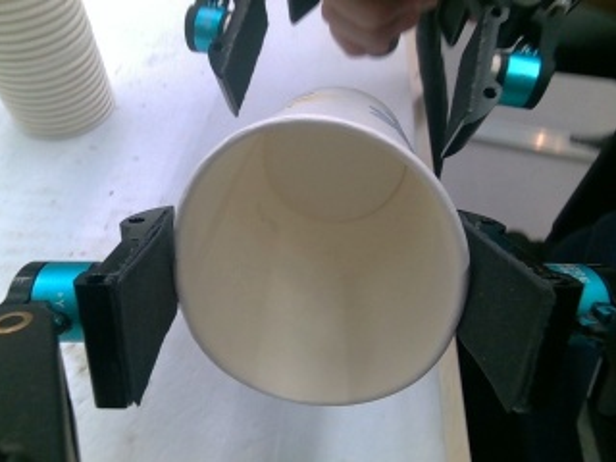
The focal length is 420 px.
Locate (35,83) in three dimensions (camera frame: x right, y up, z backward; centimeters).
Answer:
(-16.8, 9.1, -24.2)

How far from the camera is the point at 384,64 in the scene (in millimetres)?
365

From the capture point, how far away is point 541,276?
0.07 metres

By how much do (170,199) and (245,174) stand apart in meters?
0.14

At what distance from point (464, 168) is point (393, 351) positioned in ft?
3.96

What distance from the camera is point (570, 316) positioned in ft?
0.24

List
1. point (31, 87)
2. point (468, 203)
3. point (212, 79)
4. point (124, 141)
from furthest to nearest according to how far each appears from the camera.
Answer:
point (468, 203), point (212, 79), point (124, 141), point (31, 87)

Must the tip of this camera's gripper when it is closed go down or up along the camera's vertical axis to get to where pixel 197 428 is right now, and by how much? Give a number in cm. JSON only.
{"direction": "down", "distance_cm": 8.3}

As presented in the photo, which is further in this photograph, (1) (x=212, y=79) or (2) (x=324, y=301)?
(1) (x=212, y=79)

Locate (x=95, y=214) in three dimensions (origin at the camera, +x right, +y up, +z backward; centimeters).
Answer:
(-13.1, 1.0, -24.6)

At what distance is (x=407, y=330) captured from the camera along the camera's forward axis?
100 mm

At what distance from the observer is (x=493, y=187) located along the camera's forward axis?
1.18m

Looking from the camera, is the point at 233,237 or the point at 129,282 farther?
the point at 233,237

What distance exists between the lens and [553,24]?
0.472ft

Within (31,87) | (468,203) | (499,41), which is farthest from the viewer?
(468,203)

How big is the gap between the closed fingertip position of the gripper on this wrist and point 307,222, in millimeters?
48

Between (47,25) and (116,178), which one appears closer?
(47,25)

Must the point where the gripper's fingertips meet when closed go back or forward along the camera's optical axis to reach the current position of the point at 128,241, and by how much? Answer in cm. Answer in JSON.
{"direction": "back", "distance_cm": 3.3}

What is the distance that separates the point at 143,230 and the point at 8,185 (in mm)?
231

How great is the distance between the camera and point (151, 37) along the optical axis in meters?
0.36

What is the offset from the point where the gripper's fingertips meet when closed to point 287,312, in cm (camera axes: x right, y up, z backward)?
(-0.5, -1.5, -0.3)

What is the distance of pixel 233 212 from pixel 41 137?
230 millimetres

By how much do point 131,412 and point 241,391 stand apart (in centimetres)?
5.2

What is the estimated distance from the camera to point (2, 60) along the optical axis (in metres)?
0.23

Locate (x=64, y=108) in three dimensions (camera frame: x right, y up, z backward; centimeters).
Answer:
(-16.1, 8.1, -26.2)

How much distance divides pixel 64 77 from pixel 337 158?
203 millimetres

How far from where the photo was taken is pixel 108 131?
287 mm
